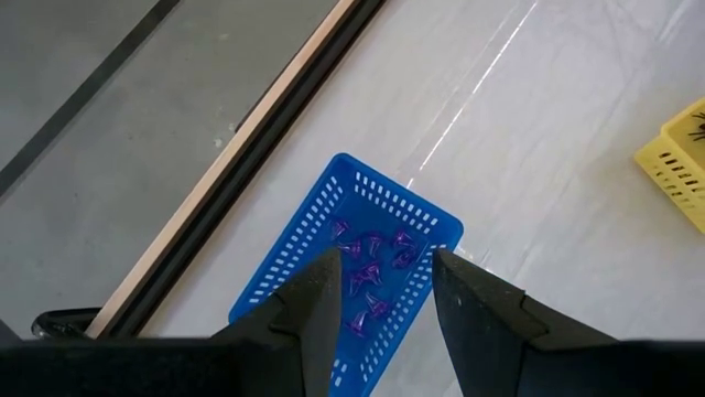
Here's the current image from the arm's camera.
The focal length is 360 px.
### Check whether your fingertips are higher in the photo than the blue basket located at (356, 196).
No.

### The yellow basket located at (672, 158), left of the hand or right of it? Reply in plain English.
Relative to my fingers, the yellow basket located at (672, 158) is on my right.

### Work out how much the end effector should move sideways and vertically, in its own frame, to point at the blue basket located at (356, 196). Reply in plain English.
Aligning the claw with the blue basket located at (356, 196) in the end effector's frame takes 1.0 centimetres left and 4.9 centimetres down.

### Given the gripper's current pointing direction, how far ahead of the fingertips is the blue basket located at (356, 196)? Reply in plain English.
The forward offset of the blue basket located at (356, 196) from the gripper's fingertips along the gripper's axis is 20.6 centimetres.

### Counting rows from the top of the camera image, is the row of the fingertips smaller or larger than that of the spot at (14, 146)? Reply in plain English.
The row number is larger for the fingertips.

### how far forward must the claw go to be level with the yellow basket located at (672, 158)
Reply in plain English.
Along where the gripper points, the separation between its tips and the yellow basket located at (672, 158) is 17.5 centimetres.

